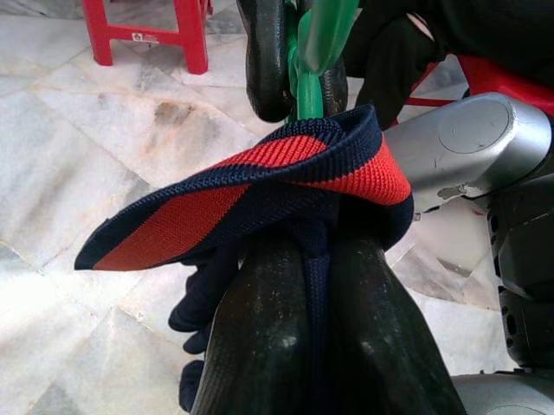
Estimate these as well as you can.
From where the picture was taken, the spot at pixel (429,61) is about 68.0cm away.
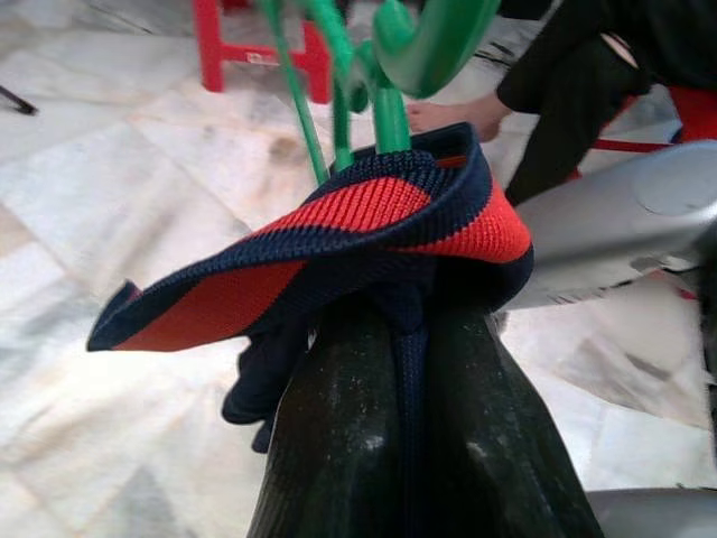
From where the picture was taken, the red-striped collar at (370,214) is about 6.2cm away.
